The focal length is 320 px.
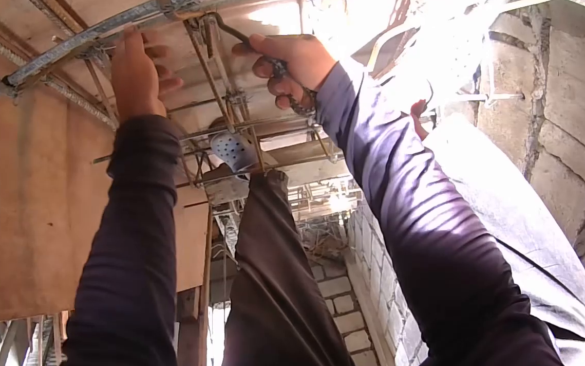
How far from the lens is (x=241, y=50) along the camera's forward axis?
0.353 m

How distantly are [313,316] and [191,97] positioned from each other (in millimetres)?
539

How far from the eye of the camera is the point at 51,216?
0.370 meters

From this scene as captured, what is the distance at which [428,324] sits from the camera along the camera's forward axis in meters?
0.247

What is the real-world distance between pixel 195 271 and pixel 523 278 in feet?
3.373

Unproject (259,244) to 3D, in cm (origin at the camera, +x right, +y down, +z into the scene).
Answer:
(-7.0, 13.1, 66.5)

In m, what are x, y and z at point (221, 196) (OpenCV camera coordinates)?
(-0.235, 0.044, 1.037)

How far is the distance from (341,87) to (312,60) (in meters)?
0.040

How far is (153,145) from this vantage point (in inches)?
11.76

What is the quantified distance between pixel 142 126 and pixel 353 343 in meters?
2.580

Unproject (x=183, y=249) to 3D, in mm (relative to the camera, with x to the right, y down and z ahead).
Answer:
(-407, 245, 1116)

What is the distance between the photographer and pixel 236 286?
1.879 feet

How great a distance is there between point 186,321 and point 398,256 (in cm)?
84.3

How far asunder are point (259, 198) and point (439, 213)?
1.992ft

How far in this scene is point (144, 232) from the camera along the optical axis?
262mm

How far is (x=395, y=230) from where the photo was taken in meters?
0.280

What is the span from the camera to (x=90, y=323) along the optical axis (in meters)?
0.201

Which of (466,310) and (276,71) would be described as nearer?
(466,310)

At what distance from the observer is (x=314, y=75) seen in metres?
0.300
